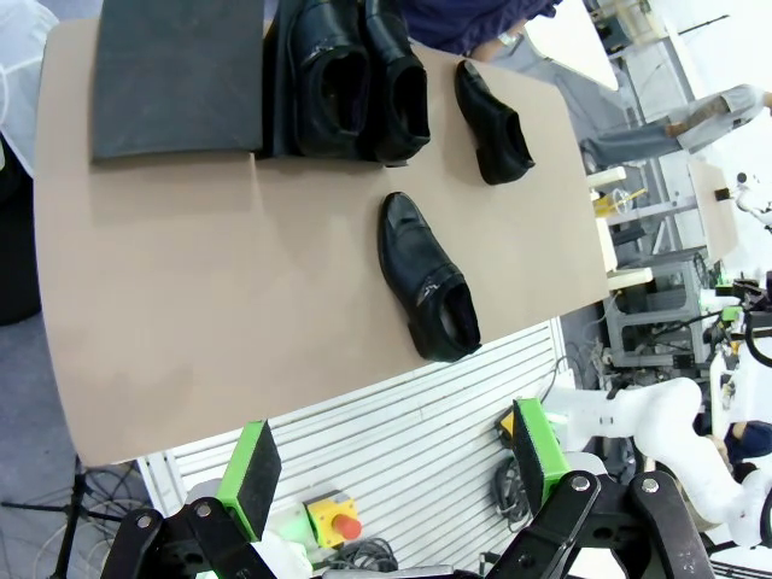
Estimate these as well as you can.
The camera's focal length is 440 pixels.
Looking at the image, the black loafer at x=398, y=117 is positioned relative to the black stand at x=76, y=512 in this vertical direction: up.
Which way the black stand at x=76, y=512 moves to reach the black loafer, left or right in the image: right.
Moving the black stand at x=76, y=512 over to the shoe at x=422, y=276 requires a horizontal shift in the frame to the right.
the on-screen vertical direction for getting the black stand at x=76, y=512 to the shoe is up
